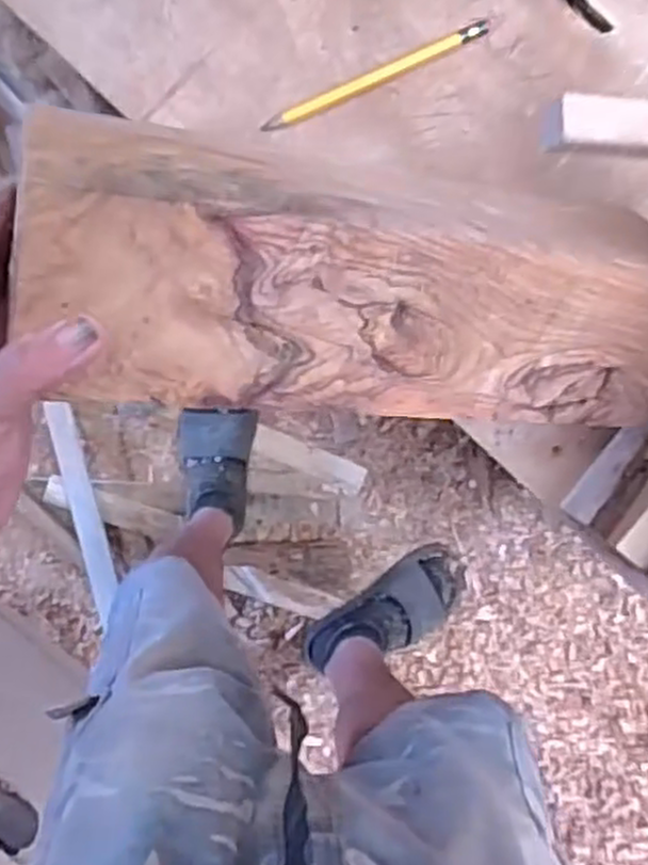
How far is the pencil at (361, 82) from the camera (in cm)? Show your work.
Opposite edges: (261, 131), (488, 25)
True size across the line of sight ≈ 16.9 cm
Size in pixels = √((488 - 261)² + (131 - 25)²) = 251 px
Focal length ≈ 810 px
Depth = focal length × true size / size in pixels = 810 × 16.9 / 251 = 54.5 cm
